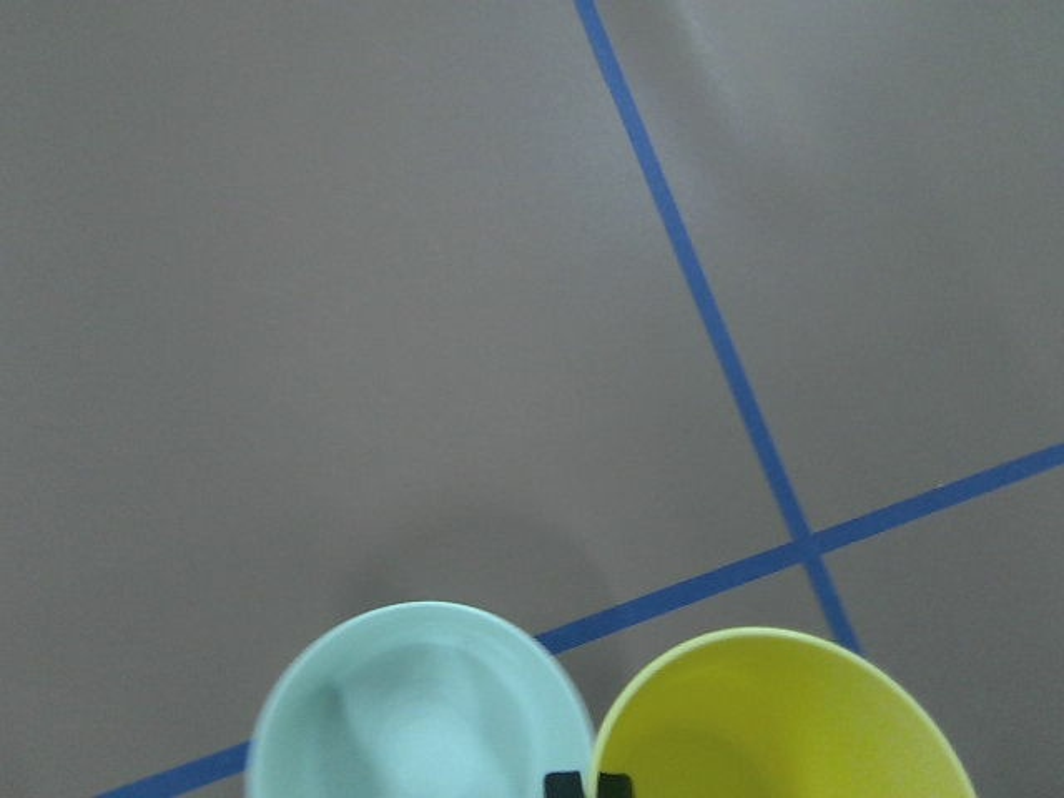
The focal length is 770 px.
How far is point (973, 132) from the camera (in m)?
0.415
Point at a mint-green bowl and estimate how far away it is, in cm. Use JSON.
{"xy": [423, 699], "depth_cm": 31.0}
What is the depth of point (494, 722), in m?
0.311
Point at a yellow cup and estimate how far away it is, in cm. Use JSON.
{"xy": [740, 714], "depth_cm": 22.8}
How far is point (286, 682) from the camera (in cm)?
26.6
